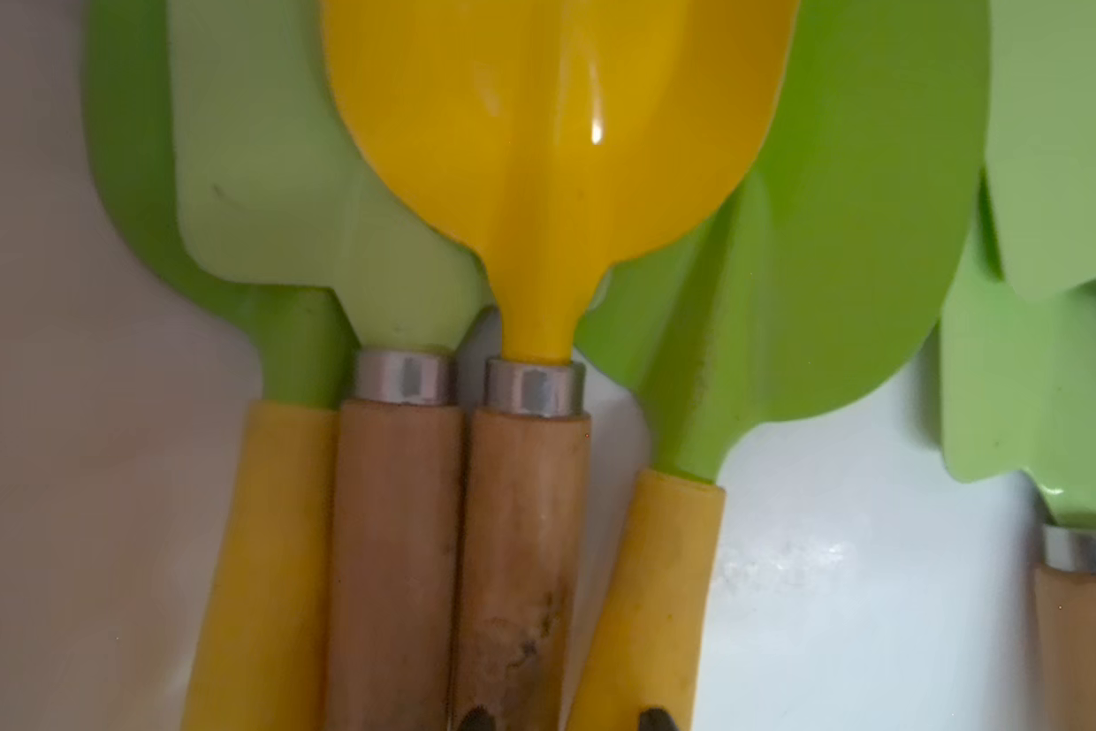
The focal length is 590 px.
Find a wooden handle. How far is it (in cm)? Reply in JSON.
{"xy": [528, 474], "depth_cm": 9.6}
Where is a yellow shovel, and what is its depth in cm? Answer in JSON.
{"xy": [557, 35], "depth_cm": 8.5}
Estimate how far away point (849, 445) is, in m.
0.12
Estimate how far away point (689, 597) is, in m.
0.10
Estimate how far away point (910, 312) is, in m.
0.10
